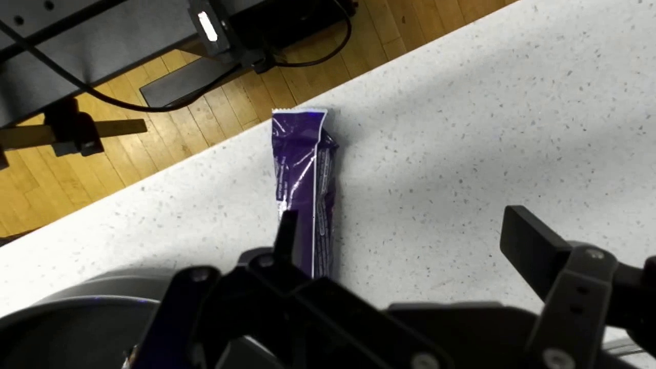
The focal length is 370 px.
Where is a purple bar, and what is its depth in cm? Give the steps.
Position in the image: (300, 163)
Opposite edges: (275, 192), (334, 192)
Apparent span = 334 - 275 = 59 px
Physical span ≈ 3.8 cm
Distance from the camera = focal length · physical span / apparent span = 370 · 3.8 / 59 = 23.8 cm
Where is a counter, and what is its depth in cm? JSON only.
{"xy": [462, 154], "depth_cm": 25.4}
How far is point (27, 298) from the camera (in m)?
0.275
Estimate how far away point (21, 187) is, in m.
1.145
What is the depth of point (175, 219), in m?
0.263
